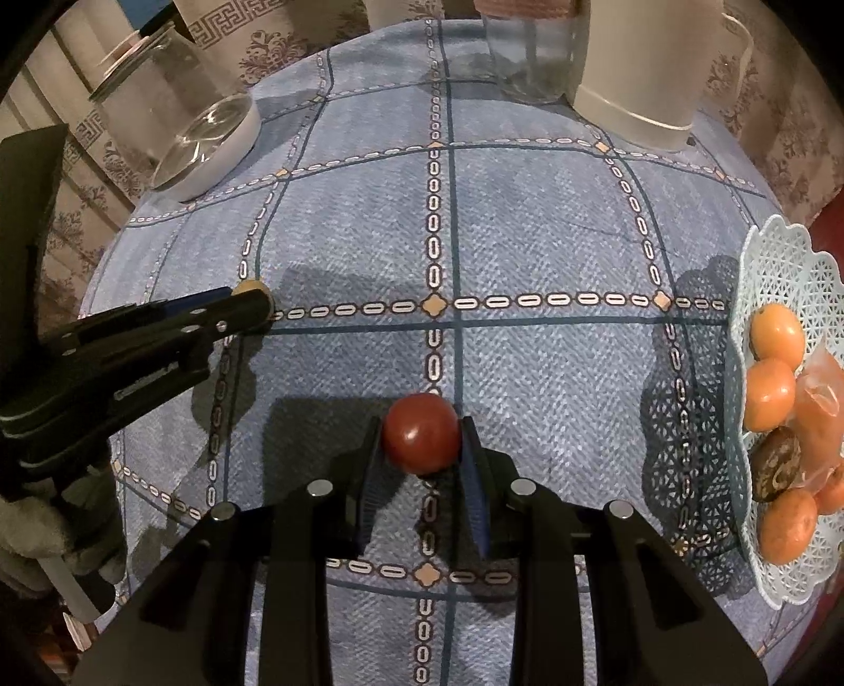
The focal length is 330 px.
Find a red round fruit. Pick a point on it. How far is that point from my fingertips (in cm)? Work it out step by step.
Where the fingertips would meet: at (421, 434), depth ≈ 12.9 cm
Red round fruit: at (420, 432), depth ≈ 10.5 cm
Ahead = object depth − fingertip depth = 10.5 − 12.9 = -2.4 cm
Right of the fingertips ≈ 0.0 cm
Down from the fingertips ≈ -0.8 cm
Total distance = √(ahead² + right² + down²) = √((-2.4)² + 0.0² + (-0.8)²) = 2.5 cm
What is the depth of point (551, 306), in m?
0.15
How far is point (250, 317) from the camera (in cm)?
14.6
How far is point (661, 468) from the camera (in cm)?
11.3
